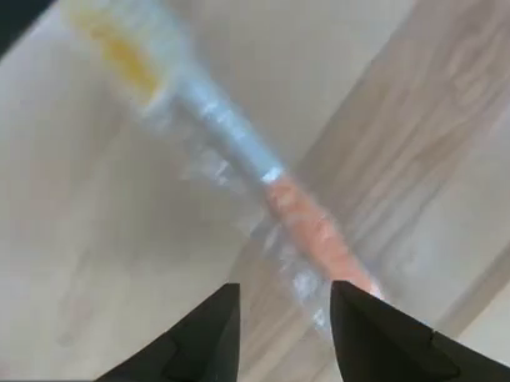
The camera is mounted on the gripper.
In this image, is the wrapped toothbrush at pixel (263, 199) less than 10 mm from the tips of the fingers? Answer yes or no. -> no
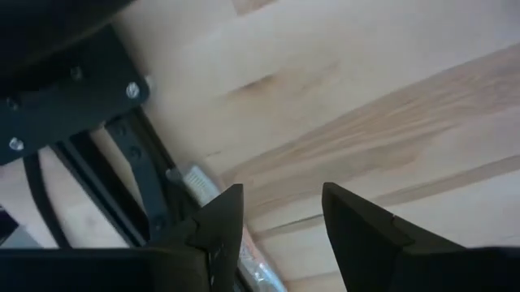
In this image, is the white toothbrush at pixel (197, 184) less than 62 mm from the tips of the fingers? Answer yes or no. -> no
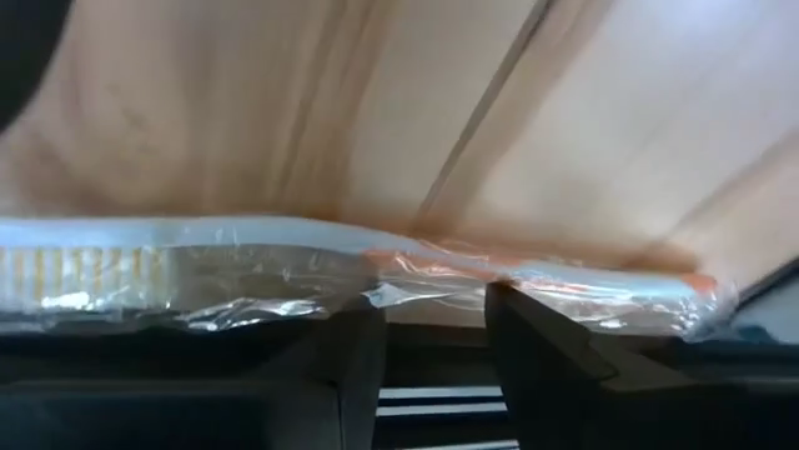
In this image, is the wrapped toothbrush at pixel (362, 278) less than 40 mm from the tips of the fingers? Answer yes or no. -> yes
